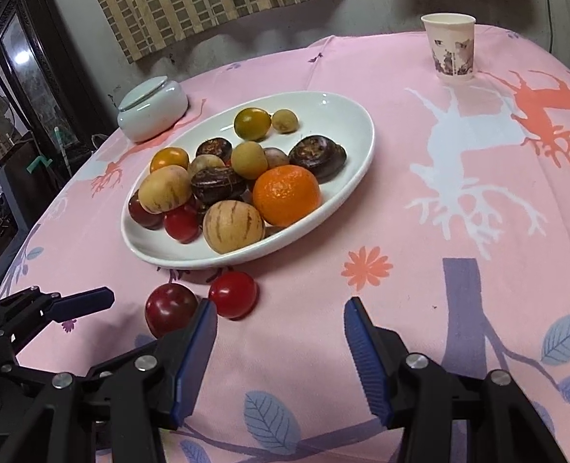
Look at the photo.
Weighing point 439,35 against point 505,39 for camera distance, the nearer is point 439,35.
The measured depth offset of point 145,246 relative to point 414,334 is 9.0 cm.
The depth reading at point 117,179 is 40.6 cm.
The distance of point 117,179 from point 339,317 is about 39.8 cm.
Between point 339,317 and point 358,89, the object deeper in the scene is point 358,89.
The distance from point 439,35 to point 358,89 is 13.1 cm.
